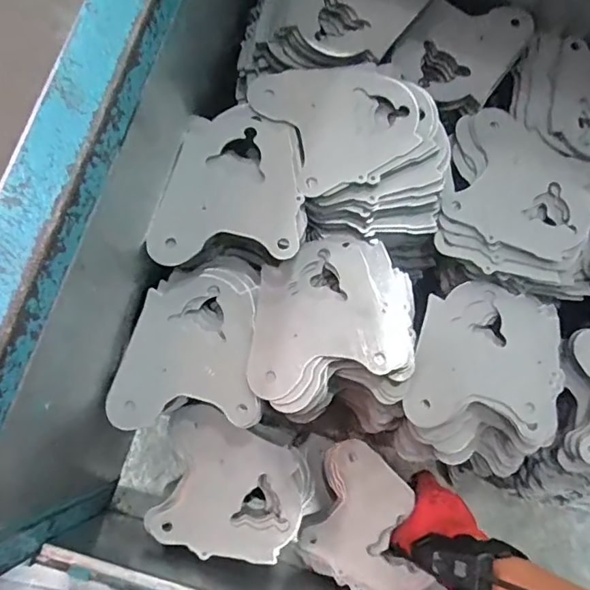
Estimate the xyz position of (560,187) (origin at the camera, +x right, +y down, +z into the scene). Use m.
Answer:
(0.272, -0.110, 0.547)

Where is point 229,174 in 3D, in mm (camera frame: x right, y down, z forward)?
(-62, -114, 505)

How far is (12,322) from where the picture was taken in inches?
11.81

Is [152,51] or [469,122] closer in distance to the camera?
[152,51]

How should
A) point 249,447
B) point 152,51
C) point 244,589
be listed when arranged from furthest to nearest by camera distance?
point 244,589 → point 249,447 → point 152,51

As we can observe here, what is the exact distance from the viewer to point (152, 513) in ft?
1.811

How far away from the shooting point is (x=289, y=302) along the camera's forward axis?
510mm

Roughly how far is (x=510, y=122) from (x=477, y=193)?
110 millimetres

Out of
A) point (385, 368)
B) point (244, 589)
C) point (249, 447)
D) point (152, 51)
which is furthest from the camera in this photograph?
point (244, 589)

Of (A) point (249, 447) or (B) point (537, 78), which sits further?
(B) point (537, 78)

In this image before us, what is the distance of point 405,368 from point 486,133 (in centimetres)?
27.0

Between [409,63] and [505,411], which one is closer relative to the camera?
[505,411]

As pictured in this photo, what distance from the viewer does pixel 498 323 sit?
1.760ft

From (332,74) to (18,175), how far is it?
336 millimetres

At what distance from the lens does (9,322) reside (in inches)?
11.75

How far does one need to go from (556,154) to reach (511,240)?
0.124m

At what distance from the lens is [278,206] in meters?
0.490

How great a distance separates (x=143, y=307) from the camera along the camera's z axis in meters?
0.506

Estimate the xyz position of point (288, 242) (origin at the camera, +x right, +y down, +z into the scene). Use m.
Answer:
(-0.006, -0.047, 0.478)

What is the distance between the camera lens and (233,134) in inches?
20.43

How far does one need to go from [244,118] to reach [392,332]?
0.255 meters

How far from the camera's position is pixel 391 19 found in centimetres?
56.7

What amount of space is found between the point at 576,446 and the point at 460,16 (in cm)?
47.2
